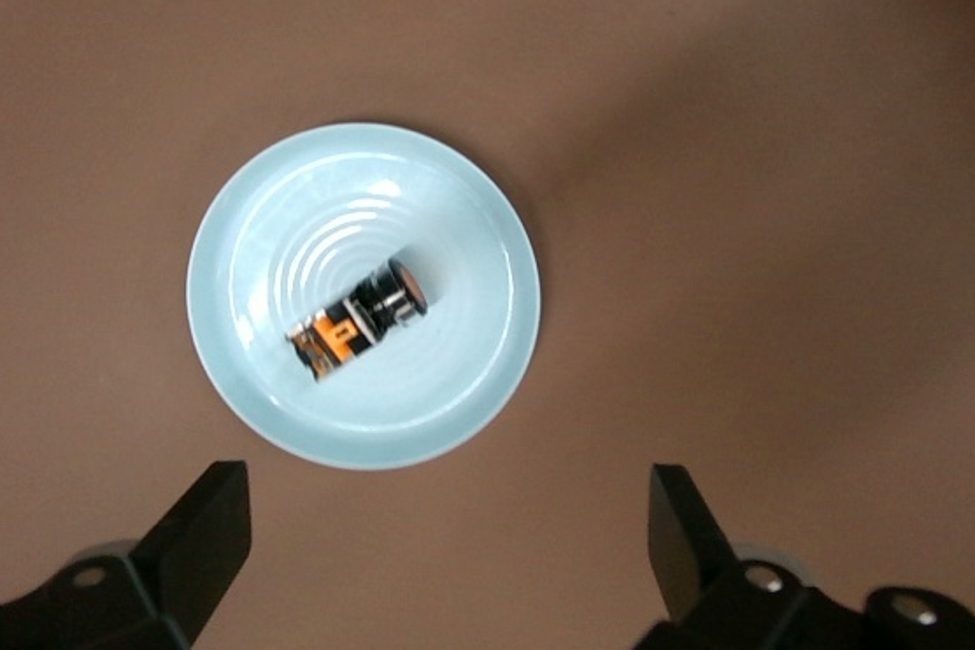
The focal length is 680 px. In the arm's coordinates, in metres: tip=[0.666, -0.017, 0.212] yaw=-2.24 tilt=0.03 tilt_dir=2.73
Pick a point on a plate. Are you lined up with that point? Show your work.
Plate: pixel (337, 200)
Going straight down, the gripper lands at: (471, 314)
Error right in the picture ≈ -0.070 m
Error up in the picture ≈ 0.063 m
Picture right, in the arm's axes = (cos(yaw), sin(yaw)) = (cos(-2.24), sin(-2.24)) = (-0.620, -0.784)
Picture up, in the arm's axes = (-sin(yaw), cos(yaw)) = (0.784, -0.620)
Move = error right × picture right + error up × picture up = -0.070 × (-0.620, -0.784) + 0.063 × (0.784, -0.620) = (0.093, 0.016) m
Target = tip + move = (0.666, -0.017) + (0.093, 0.016) = (0.759, -0.001) m
Length of the move = √(0.093² + 0.016²) = 0.094 m
Lined up (within 0.02 m)? 0.094 ≥ 0.02, so no
